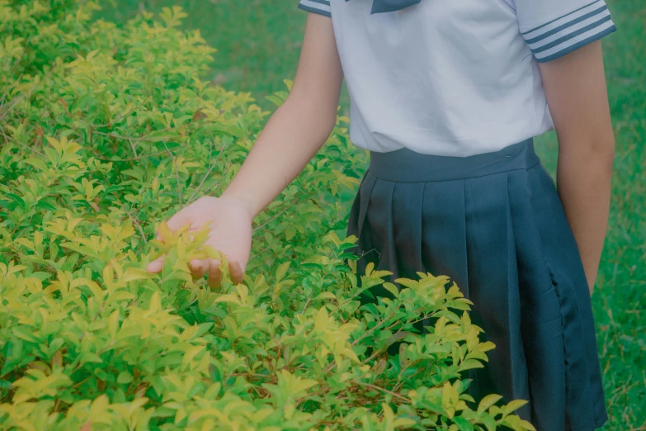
Operator: How far away does the waistband near (450, 164) sit from the point where this was shot?
Options: 7.39 m | 16.12 m | 3.39 m | 1.55 m
Robot: 1.55 m
Operator: Estimate how far from the lens the surface at (411, 230) is.
Options: 1.01 m | 1.60 m
Robot: 1.60 m
Operator: Estimate how far from the lens the surface at (491, 130) is.
Options: 0.70 m | 1.50 m
Robot: 1.50 m
Operator: The surface at (370, 68) and the surface at (96, 115): how much farther off is the second one?
Options: 0.30 m | 0.14 m
Robot: 0.30 m
